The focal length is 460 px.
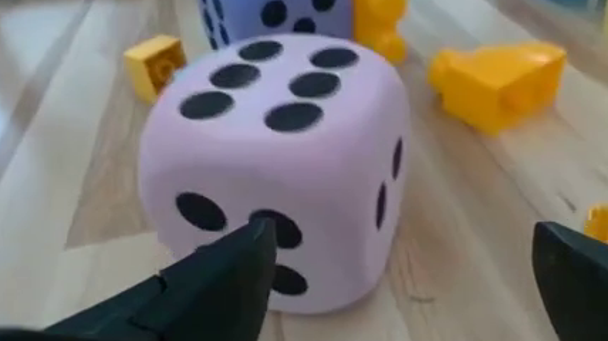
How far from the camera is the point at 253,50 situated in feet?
0.573

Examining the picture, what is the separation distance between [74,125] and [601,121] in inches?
12.42

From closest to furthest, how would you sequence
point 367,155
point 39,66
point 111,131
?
1. point 367,155
2. point 111,131
3. point 39,66

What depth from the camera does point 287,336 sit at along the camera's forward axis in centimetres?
17.2

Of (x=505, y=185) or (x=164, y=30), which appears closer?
(x=505, y=185)

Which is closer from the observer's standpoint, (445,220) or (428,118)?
(445,220)

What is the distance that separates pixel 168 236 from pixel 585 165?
7.81 inches

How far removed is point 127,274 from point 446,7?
0.328 metres

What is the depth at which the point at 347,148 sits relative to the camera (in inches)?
5.25

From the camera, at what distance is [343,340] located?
16.8cm

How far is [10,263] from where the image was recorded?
0.219 meters

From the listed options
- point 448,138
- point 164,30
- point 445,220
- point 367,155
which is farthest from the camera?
point 164,30

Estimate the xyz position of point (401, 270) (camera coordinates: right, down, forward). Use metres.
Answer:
(0.040, 0.041, 0.187)

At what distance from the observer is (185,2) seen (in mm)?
455

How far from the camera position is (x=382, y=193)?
0.151 meters

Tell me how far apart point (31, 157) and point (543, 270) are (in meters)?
0.276

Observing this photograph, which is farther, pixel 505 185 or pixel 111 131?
pixel 111 131

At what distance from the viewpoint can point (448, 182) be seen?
8.78 inches

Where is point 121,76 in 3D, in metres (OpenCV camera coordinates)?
(-0.129, -0.068, 0.348)

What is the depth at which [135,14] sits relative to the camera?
0.440m

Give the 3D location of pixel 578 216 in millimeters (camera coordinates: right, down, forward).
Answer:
(124, 21, 195)

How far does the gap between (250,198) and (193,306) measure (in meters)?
0.069

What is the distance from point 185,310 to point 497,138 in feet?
0.720
